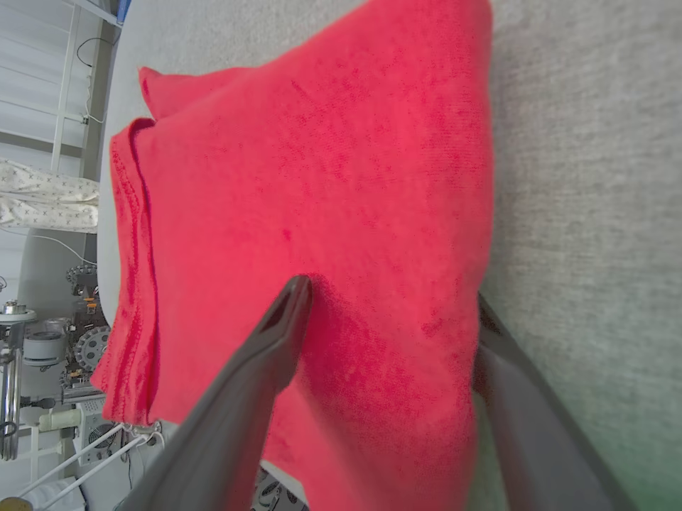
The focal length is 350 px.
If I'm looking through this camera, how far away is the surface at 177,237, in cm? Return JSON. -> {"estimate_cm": 17.5}
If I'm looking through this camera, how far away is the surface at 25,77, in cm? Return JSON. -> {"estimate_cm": 271.8}
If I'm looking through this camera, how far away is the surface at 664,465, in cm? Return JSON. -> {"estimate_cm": 5.7}
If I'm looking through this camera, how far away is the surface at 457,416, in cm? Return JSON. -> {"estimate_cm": 7.7}
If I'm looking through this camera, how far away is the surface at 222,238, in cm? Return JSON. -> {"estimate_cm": 14.6}
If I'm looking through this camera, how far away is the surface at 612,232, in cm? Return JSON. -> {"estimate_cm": 6.0}
